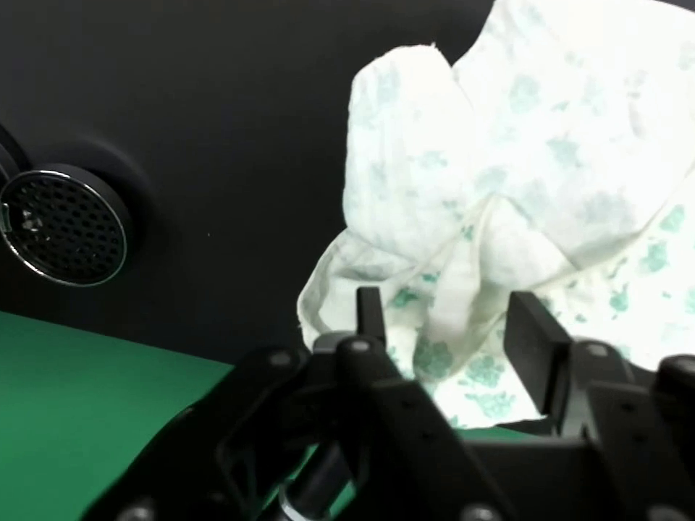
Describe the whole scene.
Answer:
A crumpled white cloth with a pale green floral pattern lies on a black surface, with the dark fingers of a gripper in front of it. To the left is a round, dark perforated piece with a shiny rim, and a green surface shows at the lower left.
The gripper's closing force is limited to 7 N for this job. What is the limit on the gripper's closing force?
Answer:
The closing force is limited to 7 N.
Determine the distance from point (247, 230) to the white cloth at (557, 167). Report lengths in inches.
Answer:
10 in
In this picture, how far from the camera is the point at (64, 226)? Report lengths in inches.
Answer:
14 in
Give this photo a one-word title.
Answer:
Fabric
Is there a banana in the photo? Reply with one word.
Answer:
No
